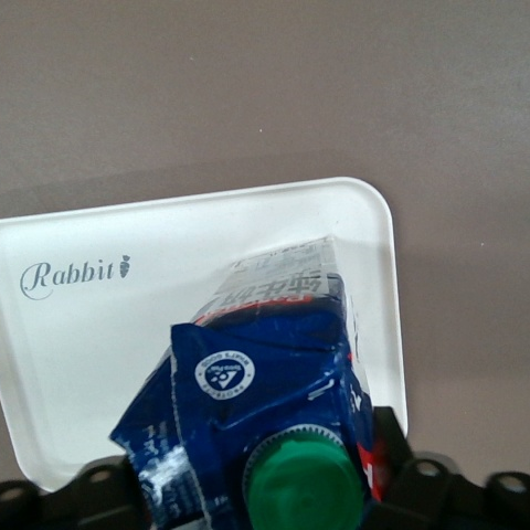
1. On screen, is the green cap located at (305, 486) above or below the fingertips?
Below
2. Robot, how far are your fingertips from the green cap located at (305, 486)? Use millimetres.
About 55 mm
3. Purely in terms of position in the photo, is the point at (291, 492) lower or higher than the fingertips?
Lower
